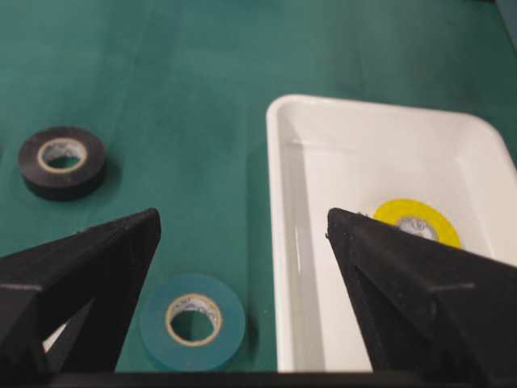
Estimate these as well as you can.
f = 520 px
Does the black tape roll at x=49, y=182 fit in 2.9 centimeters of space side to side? no
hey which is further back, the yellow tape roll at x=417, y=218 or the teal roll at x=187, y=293 the yellow tape roll
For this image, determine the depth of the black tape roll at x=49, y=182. 39.1 centimeters
